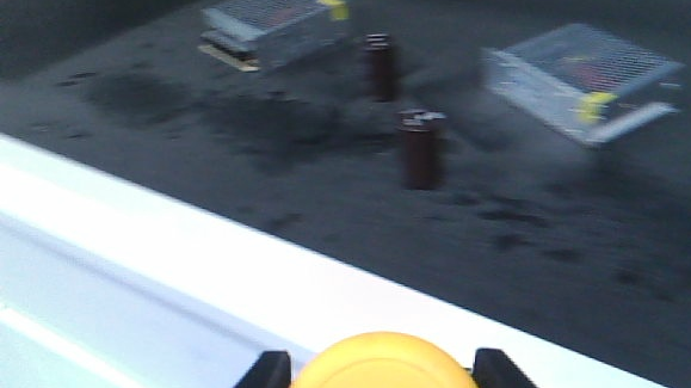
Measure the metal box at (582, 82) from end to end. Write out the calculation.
Physical size ≈ 14.0 cm
Endpoints: (504, 49), (661, 116)
Apparent size = √((661 - 504)² + (116 - 49)²) = 171 px
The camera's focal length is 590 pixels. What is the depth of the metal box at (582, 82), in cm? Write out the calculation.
Distance = focal length · physical size / apparent size = 590 · 14.0 / 171 = 48.3 cm
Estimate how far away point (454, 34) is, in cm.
63.4
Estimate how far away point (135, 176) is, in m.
0.467
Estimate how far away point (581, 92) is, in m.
0.454
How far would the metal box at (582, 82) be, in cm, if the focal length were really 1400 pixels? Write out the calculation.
Distance = focal length · physical size / apparent size = 1400 · 14.0 / 171 = 114.6 cm
